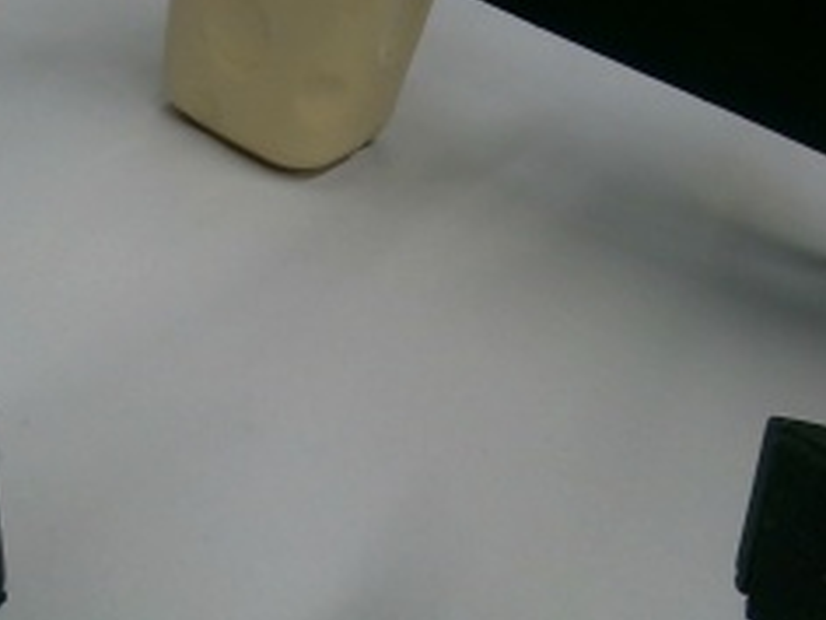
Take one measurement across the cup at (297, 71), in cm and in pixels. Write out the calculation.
Real span ≈ 9.6 cm
Opposite edges: (166, 71), (407, 71)
Span in pixels = 407 − 166 = 241 px
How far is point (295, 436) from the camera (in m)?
0.209
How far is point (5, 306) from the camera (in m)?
0.216
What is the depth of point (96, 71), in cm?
32.3
